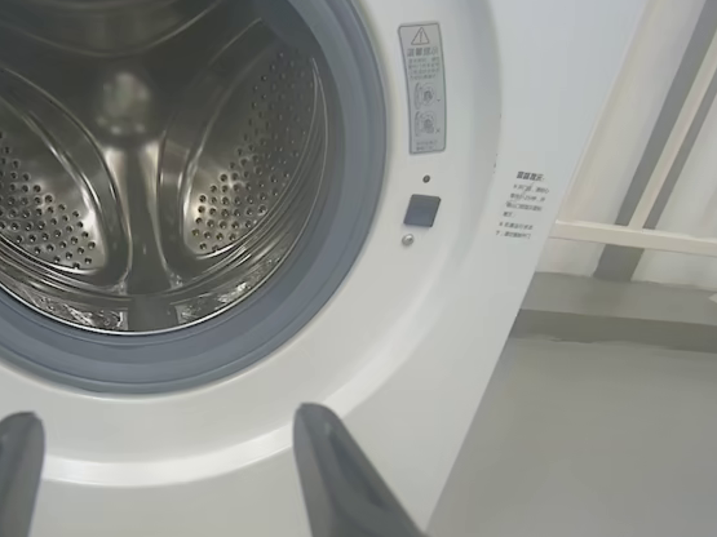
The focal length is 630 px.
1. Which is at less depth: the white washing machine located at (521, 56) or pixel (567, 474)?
white washing machine located at (521, 56)
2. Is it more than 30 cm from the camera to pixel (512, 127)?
Yes.
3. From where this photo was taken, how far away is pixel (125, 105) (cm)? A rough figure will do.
70
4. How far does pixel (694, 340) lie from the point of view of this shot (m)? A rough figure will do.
1.74
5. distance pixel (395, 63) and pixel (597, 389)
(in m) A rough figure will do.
1.15
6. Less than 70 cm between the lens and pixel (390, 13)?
Yes.
